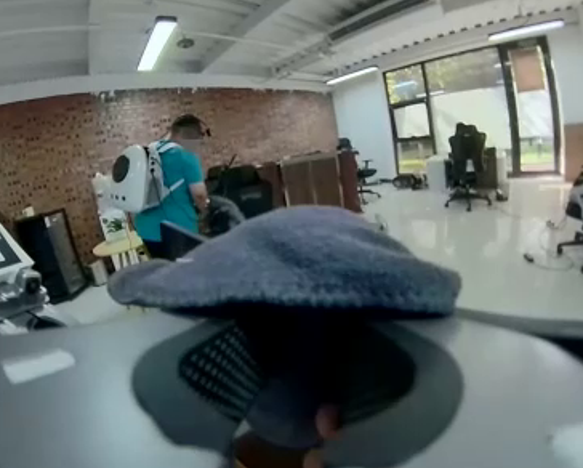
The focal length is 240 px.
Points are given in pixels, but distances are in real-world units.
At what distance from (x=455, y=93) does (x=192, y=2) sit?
15.842 feet

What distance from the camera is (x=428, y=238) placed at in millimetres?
2526

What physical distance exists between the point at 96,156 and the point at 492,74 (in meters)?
6.731

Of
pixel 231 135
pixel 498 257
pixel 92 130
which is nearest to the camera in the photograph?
pixel 498 257

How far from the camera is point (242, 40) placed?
231.1cm

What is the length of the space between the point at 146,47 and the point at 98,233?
8.215ft

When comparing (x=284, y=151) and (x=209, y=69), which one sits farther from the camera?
(x=284, y=151)

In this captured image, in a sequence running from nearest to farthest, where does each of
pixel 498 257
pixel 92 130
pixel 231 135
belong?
pixel 498 257, pixel 92 130, pixel 231 135

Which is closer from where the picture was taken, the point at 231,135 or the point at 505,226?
the point at 505,226

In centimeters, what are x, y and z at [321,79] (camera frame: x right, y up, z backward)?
(67.3, 350.3, -472.2)

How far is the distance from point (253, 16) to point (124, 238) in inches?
107.10

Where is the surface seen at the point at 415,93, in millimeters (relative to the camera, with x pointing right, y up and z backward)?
(2721, 2924, -4227)

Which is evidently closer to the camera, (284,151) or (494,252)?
(494,252)

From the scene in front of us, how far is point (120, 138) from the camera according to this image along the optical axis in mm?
2795

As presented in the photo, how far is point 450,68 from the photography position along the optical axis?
346.7cm

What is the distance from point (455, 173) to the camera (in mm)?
2817

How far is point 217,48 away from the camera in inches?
107.17

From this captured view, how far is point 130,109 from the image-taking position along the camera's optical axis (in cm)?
277.0

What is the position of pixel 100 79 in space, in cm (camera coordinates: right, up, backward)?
(-271.3, 195.4, -237.6)

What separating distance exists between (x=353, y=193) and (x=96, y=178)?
334.7 cm

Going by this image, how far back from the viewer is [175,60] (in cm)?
286.4

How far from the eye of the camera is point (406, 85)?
4280mm

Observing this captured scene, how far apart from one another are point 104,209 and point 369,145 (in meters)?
5.341
